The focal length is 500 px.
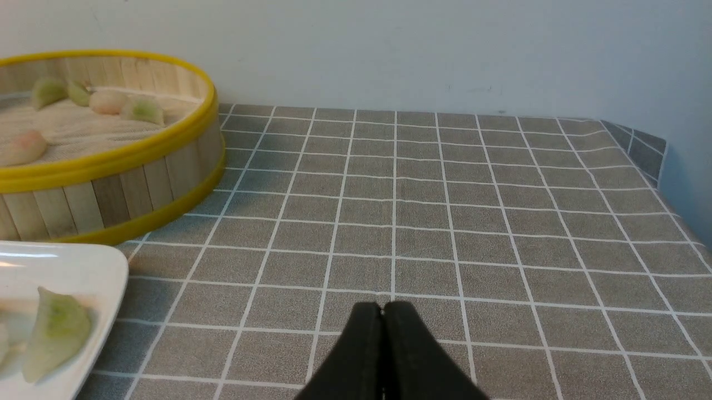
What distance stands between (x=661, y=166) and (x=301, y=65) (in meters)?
0.428

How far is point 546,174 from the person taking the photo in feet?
1.596

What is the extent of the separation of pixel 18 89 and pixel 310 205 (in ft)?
1.053

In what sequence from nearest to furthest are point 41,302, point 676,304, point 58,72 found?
point 41,302 → point 676,304 → point 58,72

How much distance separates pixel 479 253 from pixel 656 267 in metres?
0.130

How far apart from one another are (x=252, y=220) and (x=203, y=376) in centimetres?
15.1

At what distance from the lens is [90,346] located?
0.274m

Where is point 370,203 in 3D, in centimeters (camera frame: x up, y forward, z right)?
(0.5, 43.4, 0.3)

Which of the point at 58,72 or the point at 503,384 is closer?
the point at 503,384

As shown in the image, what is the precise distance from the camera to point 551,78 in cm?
57.1

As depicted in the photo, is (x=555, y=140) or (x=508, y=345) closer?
(x=508, y=345)

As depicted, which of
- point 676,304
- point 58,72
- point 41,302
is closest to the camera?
point 41,302

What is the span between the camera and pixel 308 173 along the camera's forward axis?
47.3cm

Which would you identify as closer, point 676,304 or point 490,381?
point 490,381

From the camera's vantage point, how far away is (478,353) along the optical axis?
0.989 feet

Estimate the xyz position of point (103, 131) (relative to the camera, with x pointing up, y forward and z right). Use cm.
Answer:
(7.0, 45.7, -23.8)

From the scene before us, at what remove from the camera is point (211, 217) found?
40.7cm

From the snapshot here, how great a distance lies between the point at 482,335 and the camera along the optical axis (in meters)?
0.314

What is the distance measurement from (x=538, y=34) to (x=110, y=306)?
1.584ft

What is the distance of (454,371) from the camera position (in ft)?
0.275

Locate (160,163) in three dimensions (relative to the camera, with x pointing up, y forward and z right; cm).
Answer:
(3.4, 37.1, -15.1)

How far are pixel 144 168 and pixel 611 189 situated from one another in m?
0.400

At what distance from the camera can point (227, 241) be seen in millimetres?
383
